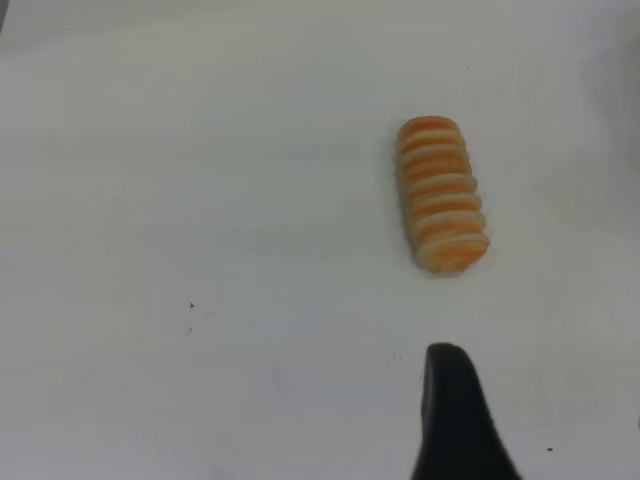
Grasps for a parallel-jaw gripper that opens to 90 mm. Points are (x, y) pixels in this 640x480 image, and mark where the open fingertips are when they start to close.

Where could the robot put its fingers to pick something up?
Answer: [[391, 200], [483, 193]]

